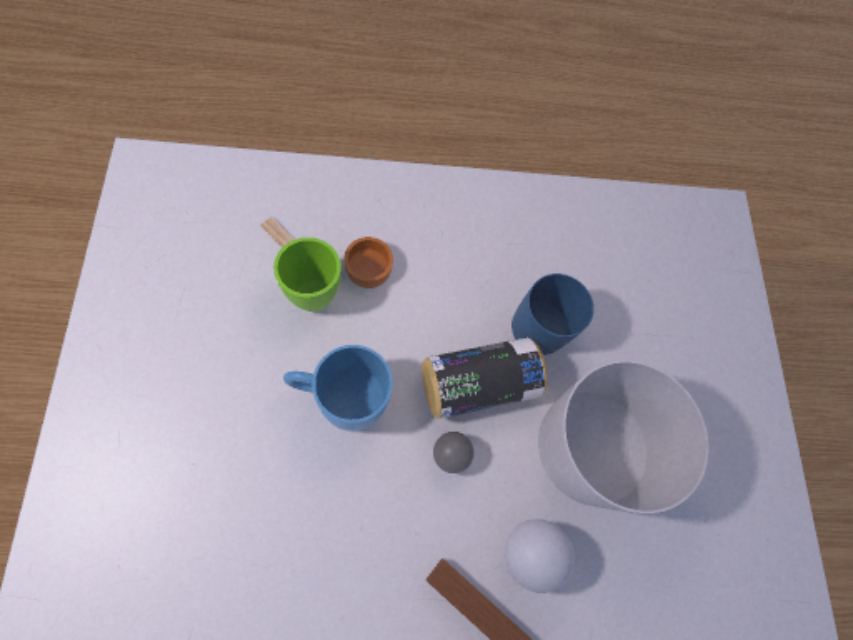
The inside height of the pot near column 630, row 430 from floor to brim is 10 cm.
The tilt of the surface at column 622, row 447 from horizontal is 0 deg.
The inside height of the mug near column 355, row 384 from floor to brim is 7 cm.
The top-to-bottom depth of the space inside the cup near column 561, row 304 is 7 cm.
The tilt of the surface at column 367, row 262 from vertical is 90 deg.
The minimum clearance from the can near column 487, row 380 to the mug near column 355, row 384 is 4 cm.
